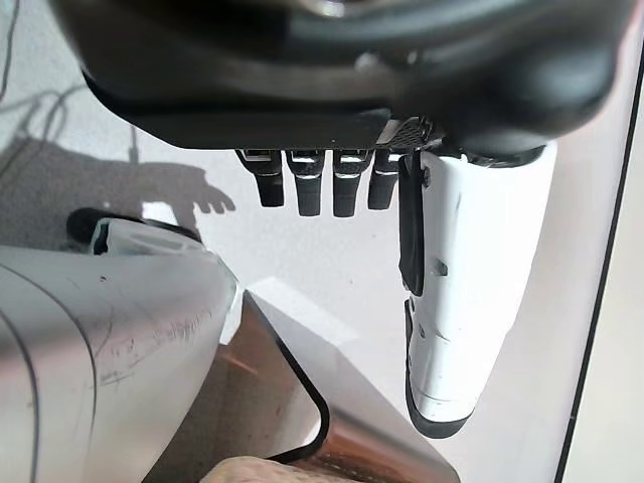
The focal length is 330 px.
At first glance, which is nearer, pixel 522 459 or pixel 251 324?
pixel 251 324

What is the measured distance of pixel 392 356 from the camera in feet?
2.814

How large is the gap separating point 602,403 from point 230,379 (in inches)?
62.45

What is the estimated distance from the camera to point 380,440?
13.27 inches

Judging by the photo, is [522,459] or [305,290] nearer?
[305,290]

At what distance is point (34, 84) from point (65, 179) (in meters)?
0.139

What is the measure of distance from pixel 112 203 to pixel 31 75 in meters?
0.203

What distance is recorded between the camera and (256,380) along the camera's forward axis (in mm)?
637

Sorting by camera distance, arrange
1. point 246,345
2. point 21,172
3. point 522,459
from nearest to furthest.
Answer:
point 21,172 → point 246,345 → point 522,459

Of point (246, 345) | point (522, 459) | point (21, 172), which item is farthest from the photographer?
point (522, 459)

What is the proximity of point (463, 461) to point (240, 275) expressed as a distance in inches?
38.30

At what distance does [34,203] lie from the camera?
0.461 metres

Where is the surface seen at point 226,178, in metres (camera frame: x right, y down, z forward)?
(-0.193, -0.107, 0.612)

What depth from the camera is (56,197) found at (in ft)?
1.558

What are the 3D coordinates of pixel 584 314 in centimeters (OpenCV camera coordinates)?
(123.0, 38.1, 157.9)

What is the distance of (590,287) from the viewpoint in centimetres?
161.7

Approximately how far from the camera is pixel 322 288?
0.732 m

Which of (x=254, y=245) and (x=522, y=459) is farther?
(x=522, y=459)

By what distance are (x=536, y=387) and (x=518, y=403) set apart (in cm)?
15.5

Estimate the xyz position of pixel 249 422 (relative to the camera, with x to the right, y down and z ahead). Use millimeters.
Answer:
(-155, 356, 625)

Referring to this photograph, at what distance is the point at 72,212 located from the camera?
0.485 metres

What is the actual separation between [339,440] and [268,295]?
389mm

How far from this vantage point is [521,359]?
1.283 metres
